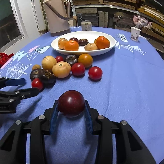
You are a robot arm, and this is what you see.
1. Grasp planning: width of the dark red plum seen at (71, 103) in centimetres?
3.6
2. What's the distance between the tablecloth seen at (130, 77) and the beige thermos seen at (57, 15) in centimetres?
53.0
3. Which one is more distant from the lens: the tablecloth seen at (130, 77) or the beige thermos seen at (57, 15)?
beige thermos
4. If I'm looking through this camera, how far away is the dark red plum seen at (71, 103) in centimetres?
9.7
